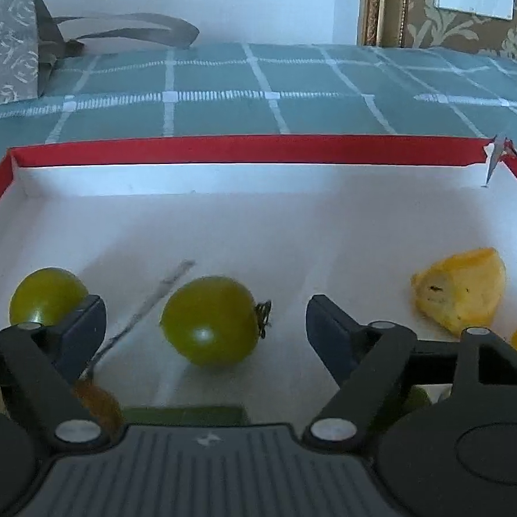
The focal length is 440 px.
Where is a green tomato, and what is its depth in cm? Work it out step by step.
Position in the image: (212, 321)
Edge pixels: (172, 294), (254, 348)
Size in the image = √((254 − 172)² + (348 − 294)²) = 98 px
True size ≈ 3.6 cm
Distance from the camera = focal length × true size ÷ size in the image = 440 × 3.6 ÷ 98 = 16.2 cm
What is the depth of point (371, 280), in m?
0.200
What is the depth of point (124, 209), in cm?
24.9
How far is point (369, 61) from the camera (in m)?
0.482
